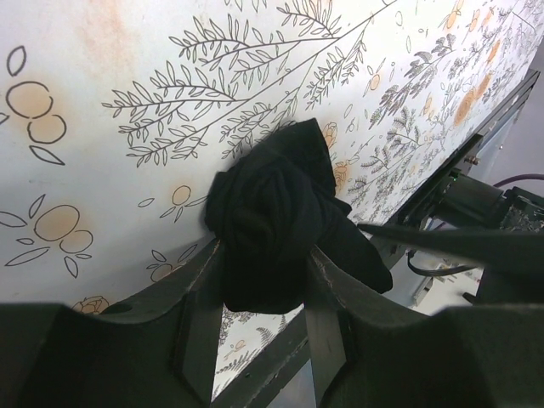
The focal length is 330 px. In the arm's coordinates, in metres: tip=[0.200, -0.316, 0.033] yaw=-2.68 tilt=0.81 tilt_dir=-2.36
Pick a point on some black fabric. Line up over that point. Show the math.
Black fabric: pixel (273, 207)
Spot straight below the gripper: (262, 247)
Offset right in the picture ≈ 0.002 m
Offset up in the picture ≈ 0.024 m
Picture right, in the arm's axes = (cos(yaw), sin(yaw)) = (cos(-2.68), sin(-2.68)) = (-0.895, -0.445)
Picture up, in the arm's axes = (-sin(yaw), cos(yaw)) = (0.445, -0.895)
Move = offset right × picture right + offset up × picture up = 0.002 × (-0.895, -0.445) + 0.024 × (0.445, -0.895) = (0.009, -0.022) m
New position = tip + move = (0.200, -0.316) + (0.009, -0.022) = (0.209, -0.338) m
Length of the move = √(0.009² + (-0.022)²) = 0.024 m
Lined up already (within 0.02 m)? 0.024 ≥ 0.02, so no
